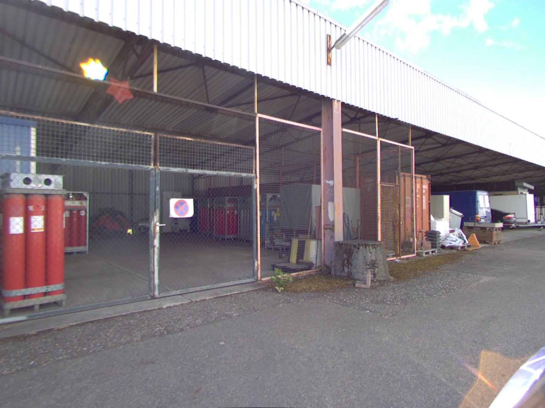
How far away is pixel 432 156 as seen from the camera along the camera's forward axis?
23964mm

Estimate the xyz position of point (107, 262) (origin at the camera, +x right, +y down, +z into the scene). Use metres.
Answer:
(-4.33, 1.47, 8.68)

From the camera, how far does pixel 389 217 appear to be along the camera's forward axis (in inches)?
447

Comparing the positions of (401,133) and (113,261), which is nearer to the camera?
(113,261)

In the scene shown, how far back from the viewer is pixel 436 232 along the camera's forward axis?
1119 cm

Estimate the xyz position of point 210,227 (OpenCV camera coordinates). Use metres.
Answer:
(-3.27, 1.20, 17.67)

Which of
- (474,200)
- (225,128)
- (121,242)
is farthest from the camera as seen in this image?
(474,200)

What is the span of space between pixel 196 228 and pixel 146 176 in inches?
160

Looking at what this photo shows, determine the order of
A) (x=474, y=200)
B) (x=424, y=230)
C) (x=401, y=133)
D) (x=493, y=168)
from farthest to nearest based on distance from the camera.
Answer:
1. (x=493, y=168)
2. (x=401, y=133)
3. (x=474, y=200)
4. (x=424, y=230)

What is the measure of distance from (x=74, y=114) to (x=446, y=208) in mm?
14989

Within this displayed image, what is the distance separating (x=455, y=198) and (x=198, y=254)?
1362 centimetres

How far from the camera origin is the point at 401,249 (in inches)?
384

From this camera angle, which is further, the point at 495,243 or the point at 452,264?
the point at 495,243

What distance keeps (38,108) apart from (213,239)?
810cm

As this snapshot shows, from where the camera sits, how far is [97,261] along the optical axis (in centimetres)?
888

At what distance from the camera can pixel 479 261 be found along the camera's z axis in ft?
31.1

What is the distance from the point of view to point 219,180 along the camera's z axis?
22436mm

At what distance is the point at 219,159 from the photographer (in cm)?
2078

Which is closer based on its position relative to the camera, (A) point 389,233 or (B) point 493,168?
(A) point 389,233

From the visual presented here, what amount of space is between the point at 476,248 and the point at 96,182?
17443 mm

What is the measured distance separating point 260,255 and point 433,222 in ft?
22.6

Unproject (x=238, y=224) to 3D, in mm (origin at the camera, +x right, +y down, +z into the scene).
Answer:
(-1486, 859, 14692)

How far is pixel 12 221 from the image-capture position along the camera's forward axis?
170 inches
